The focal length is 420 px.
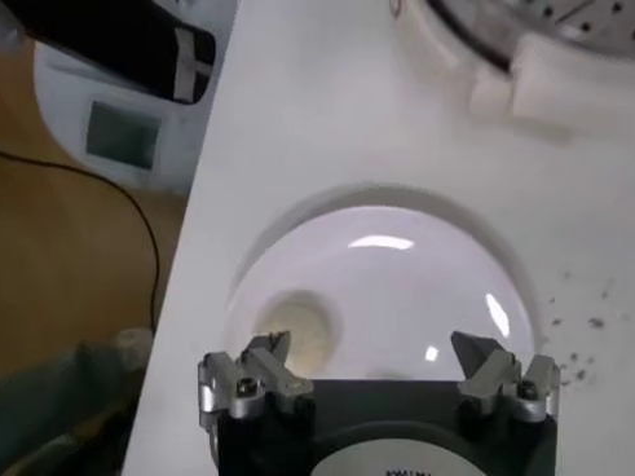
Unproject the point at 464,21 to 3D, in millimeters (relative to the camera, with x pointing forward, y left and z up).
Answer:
(270, -97, 142)

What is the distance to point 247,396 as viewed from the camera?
0.488ft

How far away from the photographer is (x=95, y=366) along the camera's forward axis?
110.7 cm

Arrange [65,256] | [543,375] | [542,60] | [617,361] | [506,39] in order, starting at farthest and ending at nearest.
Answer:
[65,256], [617,361], [506,39], [542,60], [543,375]

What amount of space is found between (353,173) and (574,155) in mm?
228

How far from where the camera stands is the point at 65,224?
1.285 m

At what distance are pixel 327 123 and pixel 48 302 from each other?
1.214m

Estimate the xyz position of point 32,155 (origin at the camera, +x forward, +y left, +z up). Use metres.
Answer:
(1.280, 0.813, 0.236)

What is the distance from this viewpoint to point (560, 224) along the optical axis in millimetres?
414

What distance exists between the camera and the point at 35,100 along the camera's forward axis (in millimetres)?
1267

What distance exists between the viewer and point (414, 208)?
1.418ft

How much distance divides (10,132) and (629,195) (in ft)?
4.941

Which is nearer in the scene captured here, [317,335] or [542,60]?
[542,60]

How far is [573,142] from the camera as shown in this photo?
16.22 inches

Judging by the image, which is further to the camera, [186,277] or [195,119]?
[195,119]

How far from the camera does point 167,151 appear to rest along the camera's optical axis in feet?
3.292

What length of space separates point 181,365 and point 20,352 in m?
1.148

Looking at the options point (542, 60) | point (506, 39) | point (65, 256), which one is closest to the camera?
point (542, 60)

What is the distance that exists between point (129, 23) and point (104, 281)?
745 mm

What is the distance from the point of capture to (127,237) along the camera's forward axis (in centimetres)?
126.2

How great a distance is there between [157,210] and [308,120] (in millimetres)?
890

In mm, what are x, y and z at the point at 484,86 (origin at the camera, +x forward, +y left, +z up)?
(284, -116, 105)

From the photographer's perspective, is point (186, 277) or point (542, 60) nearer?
point (542, 60)
